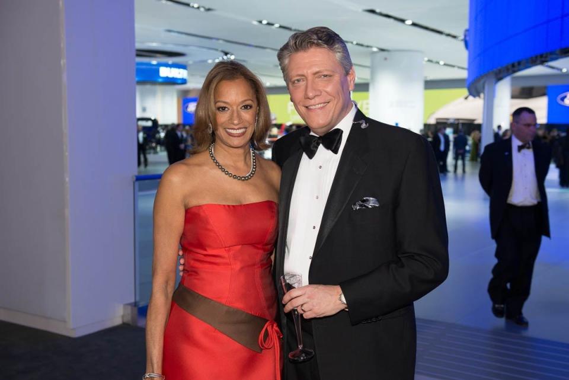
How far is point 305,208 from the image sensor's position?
6.30 feet

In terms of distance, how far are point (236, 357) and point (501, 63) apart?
34.6 feet

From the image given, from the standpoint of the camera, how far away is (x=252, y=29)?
19.9 metres

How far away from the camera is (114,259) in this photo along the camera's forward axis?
4.86 metres

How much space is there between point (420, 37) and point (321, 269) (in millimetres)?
20714

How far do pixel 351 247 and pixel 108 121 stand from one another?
11.1 ft

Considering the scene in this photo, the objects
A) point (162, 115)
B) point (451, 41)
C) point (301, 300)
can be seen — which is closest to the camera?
point (301, 300)

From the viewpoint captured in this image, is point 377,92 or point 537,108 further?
point 537,108

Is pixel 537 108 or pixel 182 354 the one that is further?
pixel 537 108

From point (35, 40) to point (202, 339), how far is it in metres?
3.31

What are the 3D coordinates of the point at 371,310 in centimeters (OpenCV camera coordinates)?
(24, 33, 170)

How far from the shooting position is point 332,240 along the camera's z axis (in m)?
1.79

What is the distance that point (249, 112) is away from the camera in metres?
2.29

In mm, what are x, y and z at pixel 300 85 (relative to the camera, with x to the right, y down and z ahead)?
(49, -315, 1888)

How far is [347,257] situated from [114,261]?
3.43m

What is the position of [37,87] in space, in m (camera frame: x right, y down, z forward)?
(-1.83, -0.76, 4.62)

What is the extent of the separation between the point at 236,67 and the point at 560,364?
10.4 ft

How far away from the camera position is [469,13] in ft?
47.4

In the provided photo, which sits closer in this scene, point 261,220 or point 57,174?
point 261,220

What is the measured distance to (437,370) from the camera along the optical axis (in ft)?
13.1

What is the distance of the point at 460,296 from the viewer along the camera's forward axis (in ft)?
19.6

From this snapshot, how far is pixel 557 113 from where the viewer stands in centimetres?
2878

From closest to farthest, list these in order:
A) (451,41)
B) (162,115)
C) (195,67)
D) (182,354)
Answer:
(182,354) → (451,41) → (195,67) → (162,115)
